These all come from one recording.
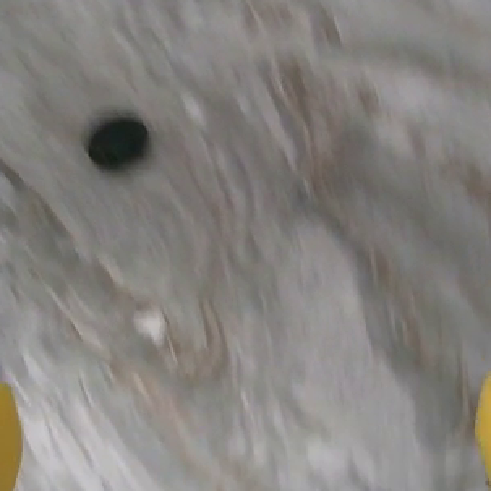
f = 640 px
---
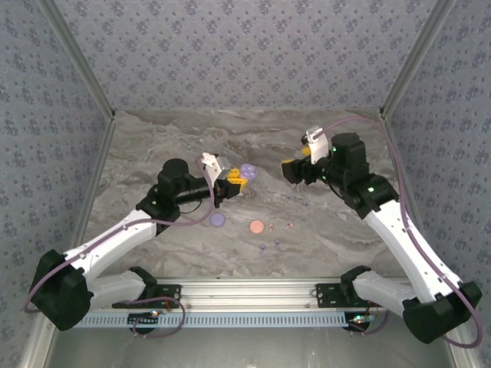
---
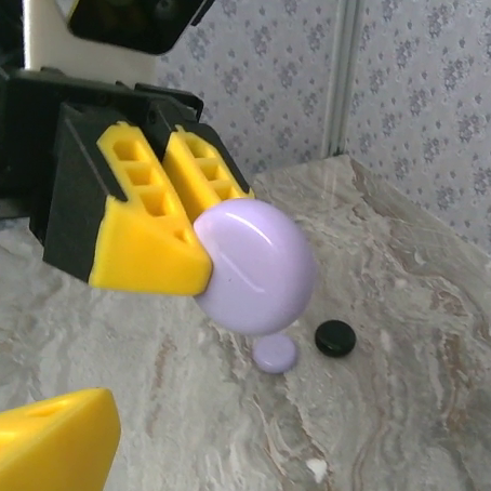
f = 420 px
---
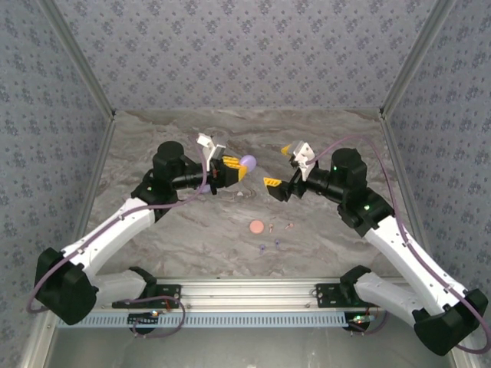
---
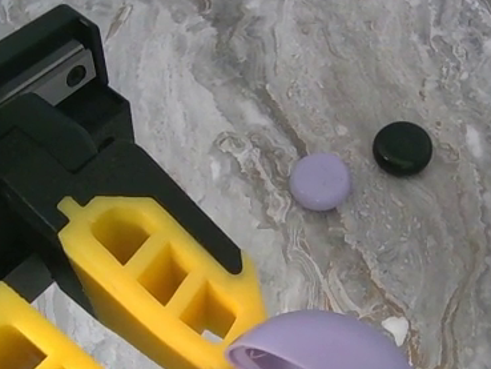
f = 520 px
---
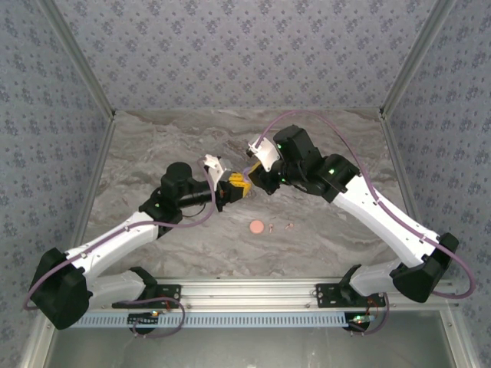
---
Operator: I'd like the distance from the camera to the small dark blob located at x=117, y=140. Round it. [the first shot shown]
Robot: 19 in
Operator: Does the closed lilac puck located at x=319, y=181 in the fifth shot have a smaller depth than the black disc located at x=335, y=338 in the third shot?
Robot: yes
